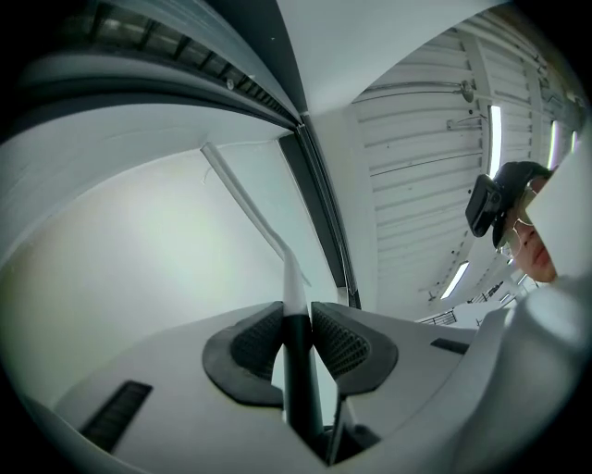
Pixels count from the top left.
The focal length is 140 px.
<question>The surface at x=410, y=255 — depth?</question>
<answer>1.844 meters.</answer>
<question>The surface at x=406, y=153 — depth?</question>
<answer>1.085 meters.</answer>
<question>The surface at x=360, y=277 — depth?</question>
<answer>1.954 meters.</answer>
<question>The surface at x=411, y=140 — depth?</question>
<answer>0.997 meters.</answer>
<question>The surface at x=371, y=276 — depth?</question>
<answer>1.976 meters.</answer>
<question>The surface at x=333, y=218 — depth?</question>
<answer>0.469 meters.</answer>
